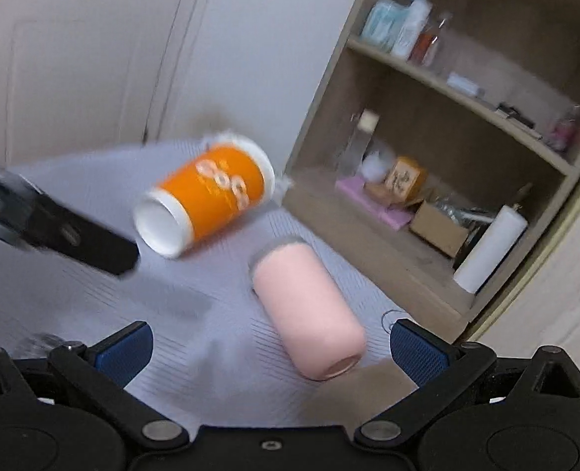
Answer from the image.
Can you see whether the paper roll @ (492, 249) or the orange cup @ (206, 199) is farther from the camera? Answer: The paper roll.
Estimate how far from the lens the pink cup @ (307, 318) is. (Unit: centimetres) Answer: ~27.3 cm.
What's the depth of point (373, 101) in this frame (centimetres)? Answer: ~85.4 cm.
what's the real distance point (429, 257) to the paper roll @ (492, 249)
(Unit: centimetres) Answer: ~13.8 cm.
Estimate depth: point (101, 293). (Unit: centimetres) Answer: ~26.9 cm.
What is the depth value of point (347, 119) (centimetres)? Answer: ~81.4 cm.
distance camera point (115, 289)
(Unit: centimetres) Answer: ~27.9 cm.
